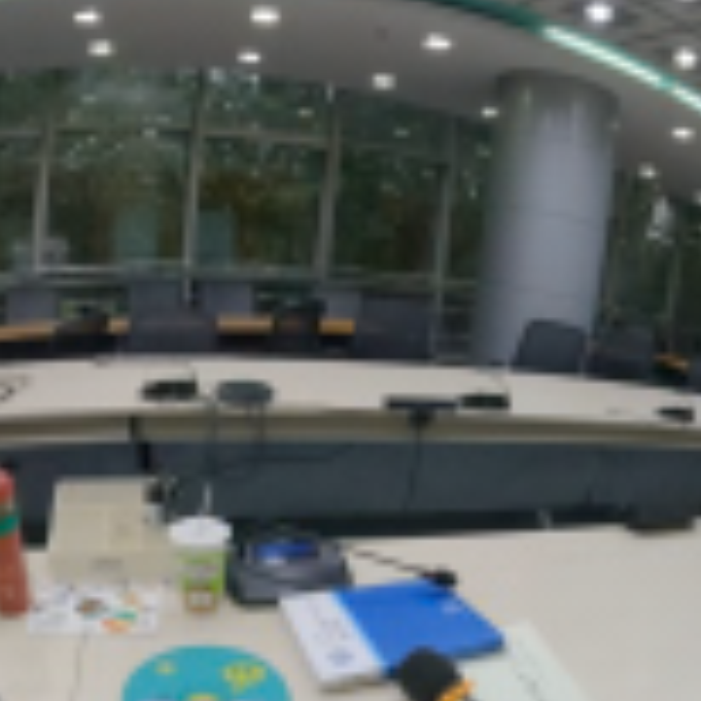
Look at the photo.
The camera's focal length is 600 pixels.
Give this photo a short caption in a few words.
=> Cluttered desk in an empty conference room
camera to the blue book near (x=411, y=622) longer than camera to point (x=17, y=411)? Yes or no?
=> No.
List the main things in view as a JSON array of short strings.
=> ["curved conference tables", "chairs", "round column", "large windows", "ceiling lights", "desk microphone unit", "cup", "blue and white book or folder", "beige box", "red bottle-like object", "teal round object with yellow patches", "printed sheet", "small black and orange object"]
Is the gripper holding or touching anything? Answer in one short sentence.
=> No gripper can be clearly seen holding or touching anything.
